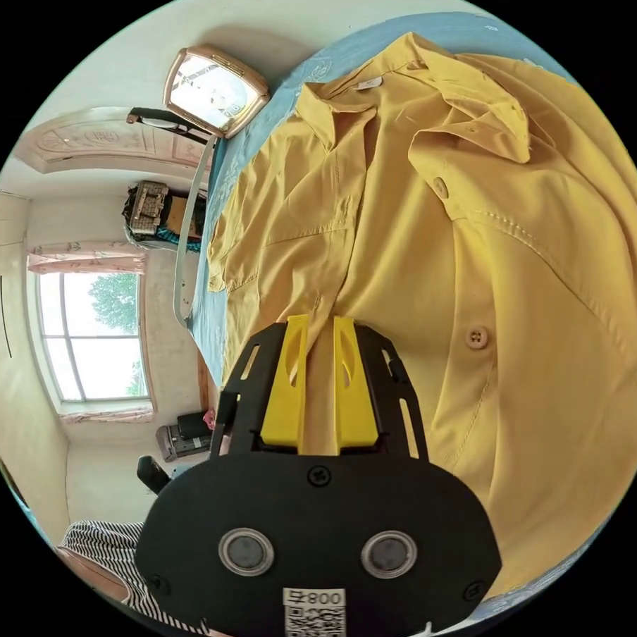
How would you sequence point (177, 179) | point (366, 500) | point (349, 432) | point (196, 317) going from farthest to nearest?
point (177, 179) > point (196, 317) > point (349, 432) > point (366, 500)

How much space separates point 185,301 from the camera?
2.811 metres

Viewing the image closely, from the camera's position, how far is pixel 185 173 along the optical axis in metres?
1.327

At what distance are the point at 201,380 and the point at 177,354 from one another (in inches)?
28.71

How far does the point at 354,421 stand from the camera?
0.064 m

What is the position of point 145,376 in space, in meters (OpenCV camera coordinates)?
(-2.935, 0.955, 2.493)

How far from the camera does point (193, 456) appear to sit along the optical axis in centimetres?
288.8

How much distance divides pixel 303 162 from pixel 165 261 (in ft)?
10.255

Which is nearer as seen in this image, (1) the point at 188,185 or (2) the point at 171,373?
(1) the point at 188,185

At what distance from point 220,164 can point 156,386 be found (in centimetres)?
369.2

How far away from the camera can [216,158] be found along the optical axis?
61.7cm

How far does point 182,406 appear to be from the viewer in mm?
3103

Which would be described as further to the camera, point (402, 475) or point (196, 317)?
point (196, 317)

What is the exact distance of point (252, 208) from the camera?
13.12 inches

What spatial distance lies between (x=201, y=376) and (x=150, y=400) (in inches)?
44.77

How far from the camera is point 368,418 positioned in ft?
0.213

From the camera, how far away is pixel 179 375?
9.651 feet

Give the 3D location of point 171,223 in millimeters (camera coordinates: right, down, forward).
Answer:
(-1643, -1077, 1708)

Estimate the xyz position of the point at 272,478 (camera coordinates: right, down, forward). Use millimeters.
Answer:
(-13, 43, 42)

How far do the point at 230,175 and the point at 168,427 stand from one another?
449.6 centimetres

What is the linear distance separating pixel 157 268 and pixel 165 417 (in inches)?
110.87

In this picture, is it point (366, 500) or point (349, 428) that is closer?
point (366, 500)

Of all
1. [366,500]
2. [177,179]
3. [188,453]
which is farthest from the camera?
[188,453]
